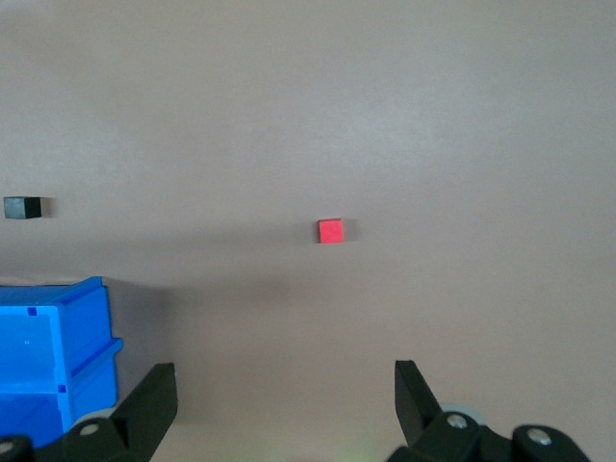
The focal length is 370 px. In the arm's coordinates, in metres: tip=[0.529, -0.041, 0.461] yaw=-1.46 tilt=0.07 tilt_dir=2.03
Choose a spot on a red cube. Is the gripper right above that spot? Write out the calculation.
Red cube: at (330, 228)
Spot straight below the gripper: (318, 231)
Offset right in the image ≈ 0.019 m
Offset up in the image ≈ 0.005 m
Image right, in the arm's axes = (cos(yaw), sin(yaw)) = (cos(-1.46), sin(-1.46)) = (0.111, -0.994)
Image up, in the arm's axes = (-sin(yaw), cos(yaw)) = (0.994, 0.111)
Move = offset right * image right + offset up * image up = 0.019 * (0.111, -0.994) + 0.005 * (0.994, 0.111) = (0.007, -0.018) m
Target = tip + move = (0.529, -0.041) + (0.007, -0.018) = (0.536, -0.059) m
Distance to move = sqrt(0.007^2 + (-0.018)^2) = 0.019 m
Lined up (within 0.02 m)? 0.019 < 0.02, so yes
